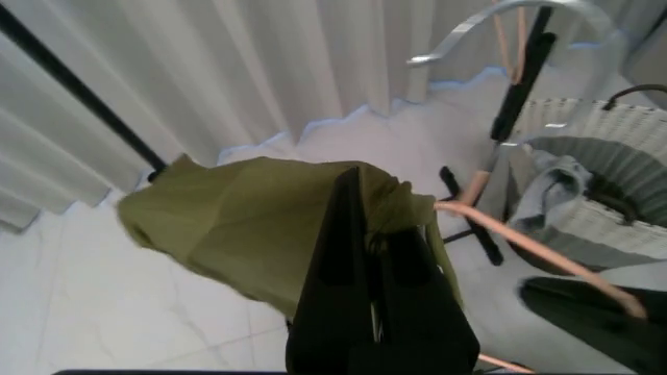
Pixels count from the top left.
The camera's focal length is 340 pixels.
Measured from the camera, the point at column 250, row 86 is 130 cm away.
Along the camera's viewing axis, the point at column 21, row 276 is 139 cm out.
The distance from the camera to the point at column 497, row 311 is 105 cm.
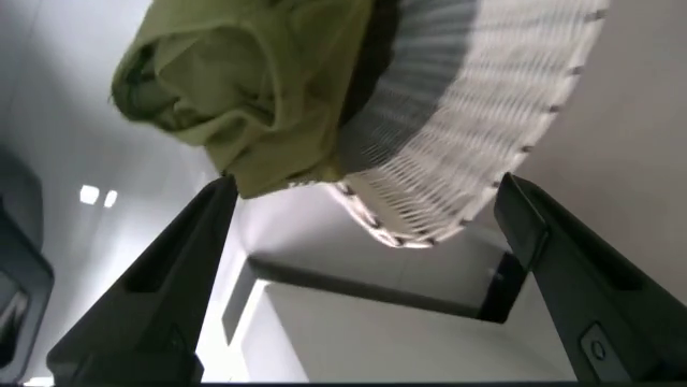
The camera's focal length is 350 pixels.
Measured from the camera, the point at column 459, row 362 is 64 cm away.
Along the camera's viewing axis, the point at column 399, row 38 is 51 cm out.
The distance from the camera to the point at column 340, row 288 is 83 cm.
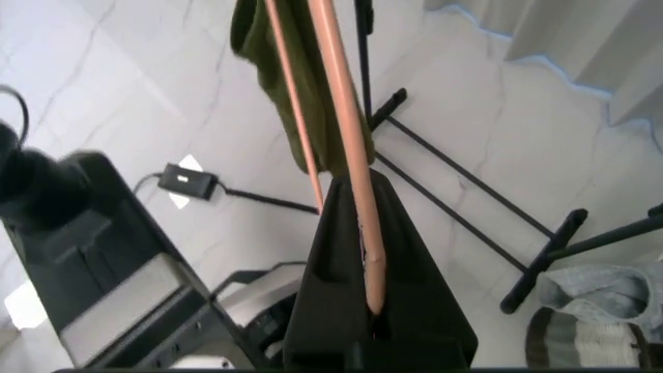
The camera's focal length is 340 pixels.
Measured from the camera, the point at column 157, row 121 is 139 cm away.
Along the camera's viewing axis, the point at column 550, row 57 is 123 cm out.
The distance from the camera to the point at column 595, row 87 is 117 cm.
